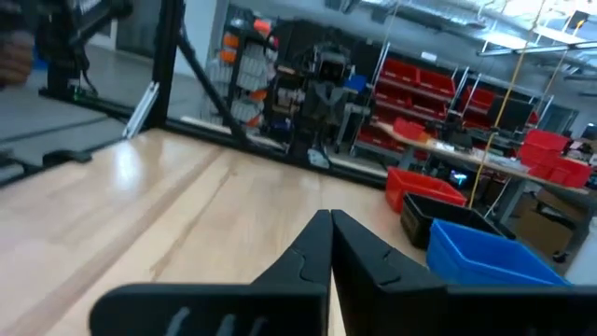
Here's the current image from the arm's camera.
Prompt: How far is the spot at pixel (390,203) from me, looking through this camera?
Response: It's roughly 67.4 cm from the lens.

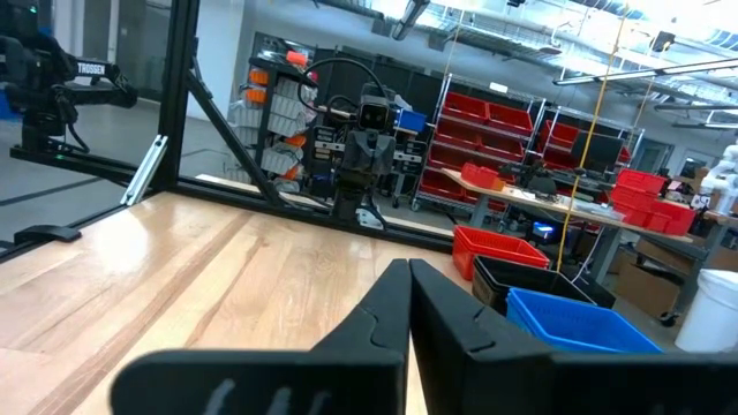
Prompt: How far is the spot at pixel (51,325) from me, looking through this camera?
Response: It's roughly 32.7 cm from the lens.

